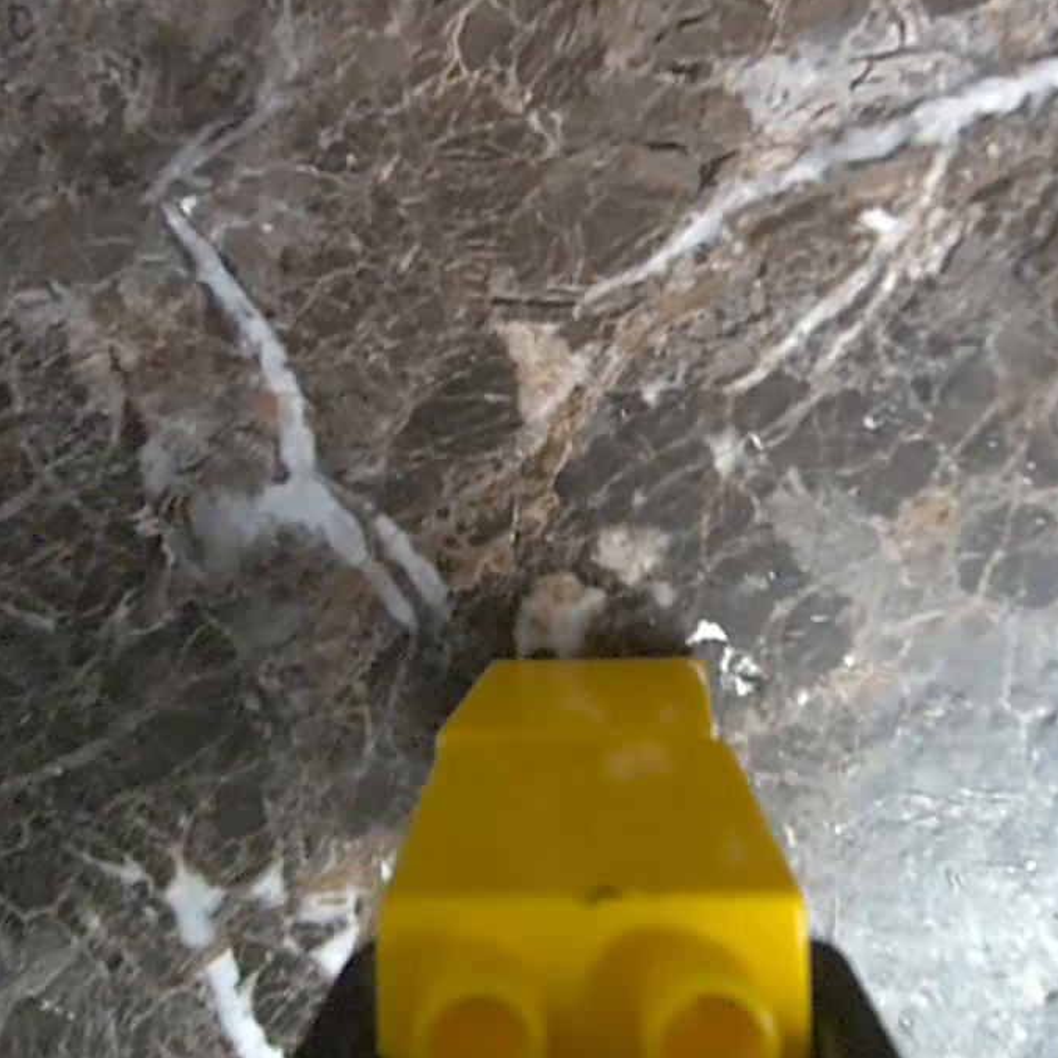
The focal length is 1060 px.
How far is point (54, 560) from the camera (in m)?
0.159
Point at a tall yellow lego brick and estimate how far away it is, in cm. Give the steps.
Pixel: (591, 914)
Edges: (376, 1015), (809, 1010)
Apparent size = sqrt((809 - 376)^2 + (1015 - 1010)^2) = 433 px
Real size ≈ 3.1 cm
Distance from the camera = focal length * real size / apparent size = 1060 * 3.1 / 433 = 7.6 cm
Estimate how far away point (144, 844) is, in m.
0.157
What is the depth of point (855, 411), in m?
0.157
